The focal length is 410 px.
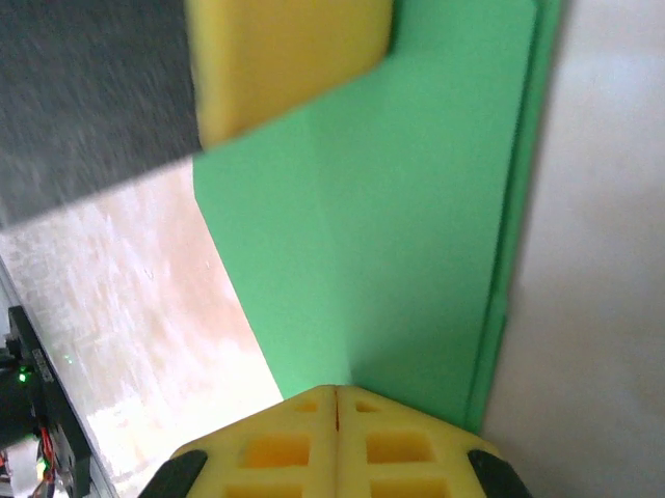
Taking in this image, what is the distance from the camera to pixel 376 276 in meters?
0.082

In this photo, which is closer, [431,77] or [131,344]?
[431,77]

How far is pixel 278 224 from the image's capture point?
3.96 inches

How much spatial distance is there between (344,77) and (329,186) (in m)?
0.026

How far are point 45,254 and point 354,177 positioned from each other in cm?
29.8

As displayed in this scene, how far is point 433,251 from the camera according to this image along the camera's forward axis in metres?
0.072

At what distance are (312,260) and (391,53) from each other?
1.81 inches

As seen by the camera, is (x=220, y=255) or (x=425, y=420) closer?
(x=425, y=420)

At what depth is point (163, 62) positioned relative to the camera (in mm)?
50

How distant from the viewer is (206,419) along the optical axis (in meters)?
0.150

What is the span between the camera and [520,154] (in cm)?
6.1

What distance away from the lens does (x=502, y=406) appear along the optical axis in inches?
2.76

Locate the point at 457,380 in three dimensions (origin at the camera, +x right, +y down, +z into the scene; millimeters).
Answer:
(22, 23, 73)

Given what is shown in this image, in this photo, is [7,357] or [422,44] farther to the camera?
[7,357]

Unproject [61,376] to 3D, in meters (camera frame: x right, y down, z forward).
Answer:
(-0.212, 0.096, 0.316)

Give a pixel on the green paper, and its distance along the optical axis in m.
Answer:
(415, 208), 0.073 m

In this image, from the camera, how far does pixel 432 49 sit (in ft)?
0.214
